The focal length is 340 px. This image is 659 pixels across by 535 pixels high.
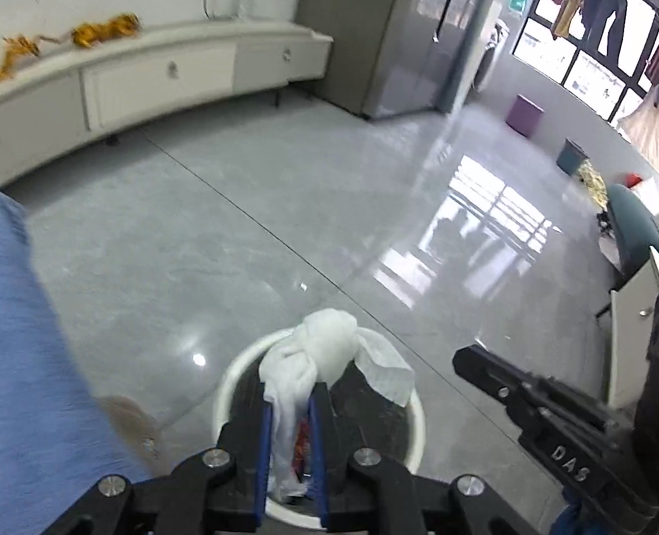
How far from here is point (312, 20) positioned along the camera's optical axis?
56.28 inches

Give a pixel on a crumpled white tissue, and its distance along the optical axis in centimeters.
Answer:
(330, 343), 13.0 centimeters

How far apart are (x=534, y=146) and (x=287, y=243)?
9.950 ft

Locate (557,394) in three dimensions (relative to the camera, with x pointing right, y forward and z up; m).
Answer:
(0.149, 0.171, -0.074)

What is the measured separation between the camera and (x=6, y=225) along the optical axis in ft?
0.585

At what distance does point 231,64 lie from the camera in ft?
3.672

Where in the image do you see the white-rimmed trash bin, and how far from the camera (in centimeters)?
[415, 431], 36.7 centimeters

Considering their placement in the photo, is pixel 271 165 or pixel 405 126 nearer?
pixel 271 165

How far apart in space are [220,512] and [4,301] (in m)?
0.196

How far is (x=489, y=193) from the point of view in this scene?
4.987 feet

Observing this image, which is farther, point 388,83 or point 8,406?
point 388,83

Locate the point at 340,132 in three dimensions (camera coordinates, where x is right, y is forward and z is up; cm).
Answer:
(6.1, 146.8, 61.7)

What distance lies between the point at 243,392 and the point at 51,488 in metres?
0.293

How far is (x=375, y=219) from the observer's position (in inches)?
42.61

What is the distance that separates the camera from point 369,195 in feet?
3.842

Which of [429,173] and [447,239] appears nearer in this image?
[447,239]

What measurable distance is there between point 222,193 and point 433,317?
0.706 m

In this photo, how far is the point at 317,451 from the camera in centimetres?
7.9

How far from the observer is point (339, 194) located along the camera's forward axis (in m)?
1.121
